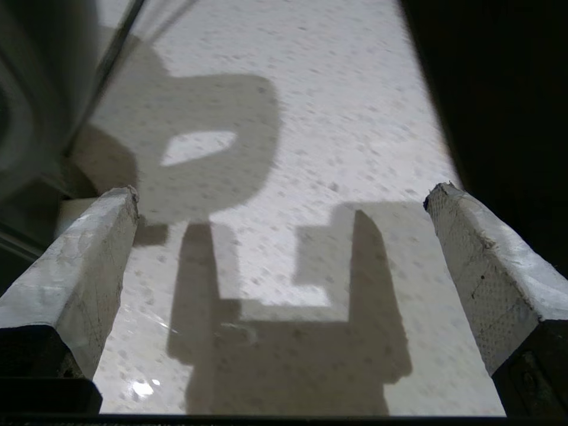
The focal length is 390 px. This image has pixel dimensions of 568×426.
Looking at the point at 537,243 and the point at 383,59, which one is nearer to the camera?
the point at 537,243

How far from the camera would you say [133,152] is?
0.201 m

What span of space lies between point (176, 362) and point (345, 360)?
70mm

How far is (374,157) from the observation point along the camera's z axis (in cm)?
19.2

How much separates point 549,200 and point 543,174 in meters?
0.013

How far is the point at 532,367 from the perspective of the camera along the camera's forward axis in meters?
0.081

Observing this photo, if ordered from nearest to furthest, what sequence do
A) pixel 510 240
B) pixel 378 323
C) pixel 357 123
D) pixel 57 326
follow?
pixel 57 326, pixel 510 240, pixel 378 323, pixel 357 123

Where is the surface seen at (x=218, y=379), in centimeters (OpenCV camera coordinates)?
(-2.7, 6.9, 15.5)

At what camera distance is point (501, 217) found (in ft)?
0.574

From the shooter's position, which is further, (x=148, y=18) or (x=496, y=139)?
(x=148, y=18)

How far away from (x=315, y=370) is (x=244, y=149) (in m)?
0.110

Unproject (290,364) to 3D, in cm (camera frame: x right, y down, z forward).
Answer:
(0.3, 6.2, 15.7)

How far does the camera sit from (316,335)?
161 mm

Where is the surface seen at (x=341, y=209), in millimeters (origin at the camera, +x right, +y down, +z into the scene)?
(26, -1, 182)

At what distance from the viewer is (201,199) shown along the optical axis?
18.9 cm

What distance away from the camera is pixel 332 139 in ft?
0.648

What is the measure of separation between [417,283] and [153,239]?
12.1cm

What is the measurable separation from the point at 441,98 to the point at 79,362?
197 mm

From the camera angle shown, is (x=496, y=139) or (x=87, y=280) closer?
(x=87, y=280)

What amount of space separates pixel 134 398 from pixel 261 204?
0.332 ft

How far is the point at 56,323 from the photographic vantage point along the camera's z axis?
0.072 metres

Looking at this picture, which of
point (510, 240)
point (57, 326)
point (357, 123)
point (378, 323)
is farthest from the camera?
point (357, 123)

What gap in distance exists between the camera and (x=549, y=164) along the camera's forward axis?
0.185 metres
